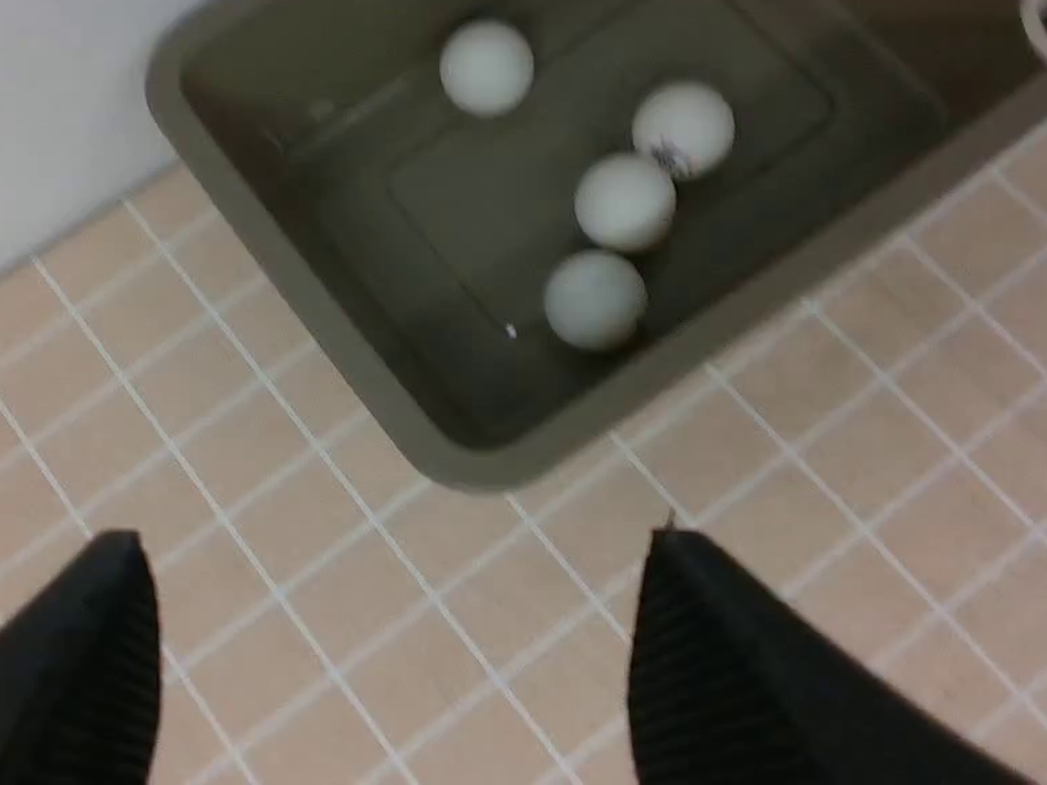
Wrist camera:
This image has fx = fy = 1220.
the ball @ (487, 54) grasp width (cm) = 4
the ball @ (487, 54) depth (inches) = 20
